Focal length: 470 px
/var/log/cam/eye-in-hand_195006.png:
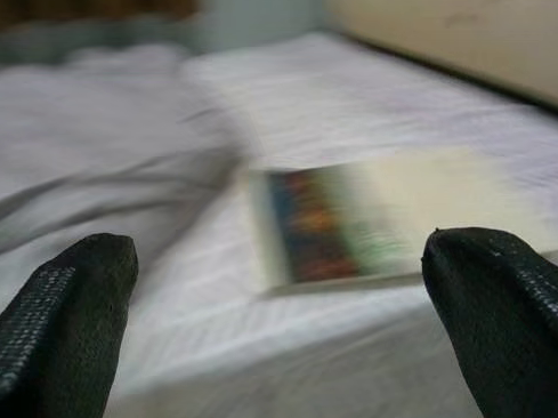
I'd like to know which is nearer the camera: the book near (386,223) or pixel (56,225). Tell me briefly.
Should be pixel (56,225).
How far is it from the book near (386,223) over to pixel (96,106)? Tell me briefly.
0.570m or so.
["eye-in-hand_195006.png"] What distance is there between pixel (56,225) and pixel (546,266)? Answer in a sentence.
It's about 0.367m.
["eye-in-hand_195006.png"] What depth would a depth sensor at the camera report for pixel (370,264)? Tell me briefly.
Roughly 0.426m.
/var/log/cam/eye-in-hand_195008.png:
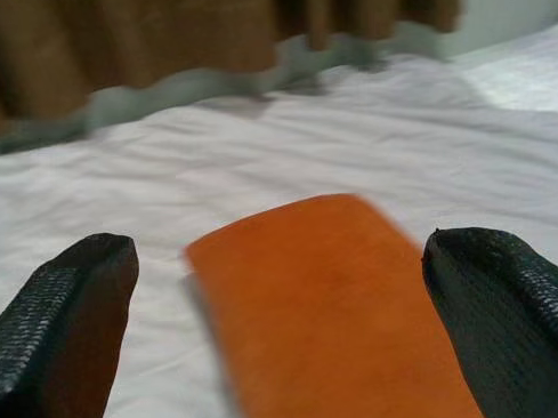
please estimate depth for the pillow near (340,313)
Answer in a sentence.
It's 0.351m away.
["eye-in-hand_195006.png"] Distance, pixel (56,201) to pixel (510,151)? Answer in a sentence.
I get 0.541m.
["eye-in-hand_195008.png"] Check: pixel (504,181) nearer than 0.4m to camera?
No
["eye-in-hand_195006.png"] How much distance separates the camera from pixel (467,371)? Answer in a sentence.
The depth is 0.086m.
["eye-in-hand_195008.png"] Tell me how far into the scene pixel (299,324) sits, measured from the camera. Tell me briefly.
0.354m, roughly.
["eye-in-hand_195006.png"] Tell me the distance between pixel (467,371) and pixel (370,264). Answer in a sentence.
I get 0.344m.
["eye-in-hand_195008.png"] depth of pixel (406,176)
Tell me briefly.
Roughly 0.675m.
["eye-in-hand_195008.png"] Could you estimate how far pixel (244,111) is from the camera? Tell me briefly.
Looks like 0.894m.
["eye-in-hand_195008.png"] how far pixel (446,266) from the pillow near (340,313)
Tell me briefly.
Around 0.266m.
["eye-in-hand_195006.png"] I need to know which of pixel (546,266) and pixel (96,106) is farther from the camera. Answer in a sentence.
The more distant is pixel (96,106).
